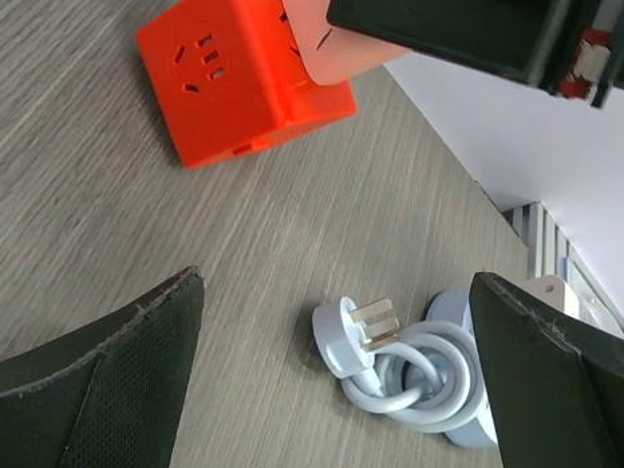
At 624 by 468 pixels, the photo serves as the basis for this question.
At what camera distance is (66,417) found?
76 mm

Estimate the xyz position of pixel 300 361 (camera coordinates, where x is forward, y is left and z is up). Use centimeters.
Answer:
(25.3, 0.5, -6.0)

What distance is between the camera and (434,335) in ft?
0.909

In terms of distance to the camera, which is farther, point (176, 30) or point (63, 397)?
point (176, 30)

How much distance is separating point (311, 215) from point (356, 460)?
12.6 cm

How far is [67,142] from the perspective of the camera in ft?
0.644

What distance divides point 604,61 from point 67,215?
0.177 meters

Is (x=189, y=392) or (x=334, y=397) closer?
(x=189, y=392)

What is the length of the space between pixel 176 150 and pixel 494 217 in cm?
30.5

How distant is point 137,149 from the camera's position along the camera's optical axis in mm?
216

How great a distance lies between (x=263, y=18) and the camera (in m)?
0.186

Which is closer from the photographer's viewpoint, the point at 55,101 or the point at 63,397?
the point at 63,397

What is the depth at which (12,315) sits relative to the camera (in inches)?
6.79

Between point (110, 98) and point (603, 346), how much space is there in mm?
194

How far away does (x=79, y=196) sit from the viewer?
195 mm

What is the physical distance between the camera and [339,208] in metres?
0.298

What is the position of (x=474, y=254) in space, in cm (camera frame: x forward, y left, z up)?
(40.4, -12.7, -1.6)

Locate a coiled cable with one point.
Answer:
(405,357)
